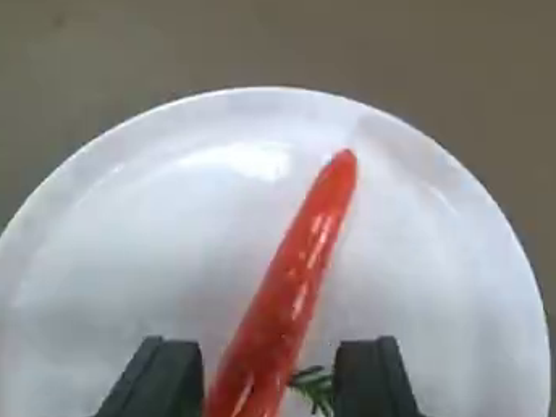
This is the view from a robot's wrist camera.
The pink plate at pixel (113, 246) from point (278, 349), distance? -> Around 2.4 inches.
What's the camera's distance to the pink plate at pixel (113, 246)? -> Around 8.1 inches.
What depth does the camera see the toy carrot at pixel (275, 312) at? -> Around 7.9 inches.
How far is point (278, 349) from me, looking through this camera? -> Around 7.8 inches.
